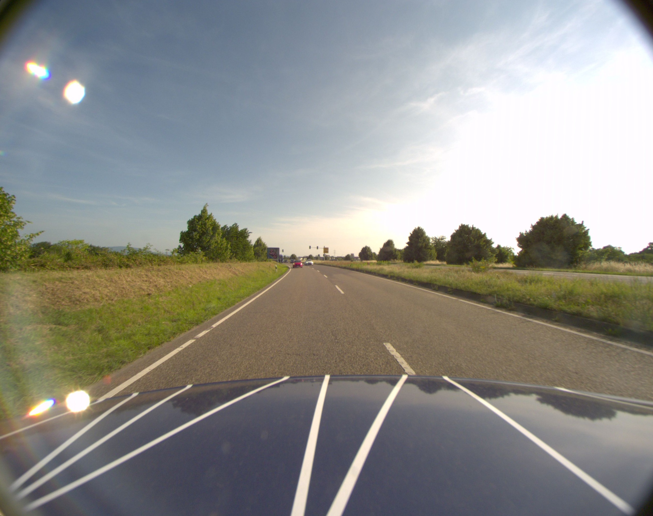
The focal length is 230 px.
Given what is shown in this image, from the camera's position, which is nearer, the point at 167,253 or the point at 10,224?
the point at 10,224

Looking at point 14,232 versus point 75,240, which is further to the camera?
point 75,240

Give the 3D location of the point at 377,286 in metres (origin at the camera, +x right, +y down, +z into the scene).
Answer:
(2.73, 1.42, 12.68)

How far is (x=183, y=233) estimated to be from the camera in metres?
18.4

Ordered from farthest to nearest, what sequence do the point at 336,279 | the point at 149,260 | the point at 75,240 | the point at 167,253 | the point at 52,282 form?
1. the point at 75,240
2. the point at 336,279
3. the point at 167,253
4. the point at 149,260
5. the point at 52,282

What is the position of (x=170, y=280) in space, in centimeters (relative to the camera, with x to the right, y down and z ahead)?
(-571, 73, 833)

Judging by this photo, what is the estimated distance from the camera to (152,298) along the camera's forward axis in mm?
6640

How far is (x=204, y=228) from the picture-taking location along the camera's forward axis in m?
18.9

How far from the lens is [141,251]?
11049mm

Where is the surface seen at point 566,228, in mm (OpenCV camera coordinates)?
(26220, -3556, 25197)

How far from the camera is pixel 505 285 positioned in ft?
27.5

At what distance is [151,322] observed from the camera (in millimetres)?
5508

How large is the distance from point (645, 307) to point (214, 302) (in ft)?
37.1

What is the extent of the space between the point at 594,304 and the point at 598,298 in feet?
0.51

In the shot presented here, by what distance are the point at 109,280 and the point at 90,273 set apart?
10.6 ft

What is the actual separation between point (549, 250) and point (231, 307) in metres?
31.6

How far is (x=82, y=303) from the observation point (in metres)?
4.90

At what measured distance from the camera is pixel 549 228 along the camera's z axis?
1050 inches

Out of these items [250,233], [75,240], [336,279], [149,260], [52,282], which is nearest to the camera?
[52,282]

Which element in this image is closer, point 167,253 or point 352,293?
point 352,293

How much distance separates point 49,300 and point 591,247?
41.1m

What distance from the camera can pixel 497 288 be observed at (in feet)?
27.2

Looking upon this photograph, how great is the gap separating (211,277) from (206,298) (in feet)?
9.39
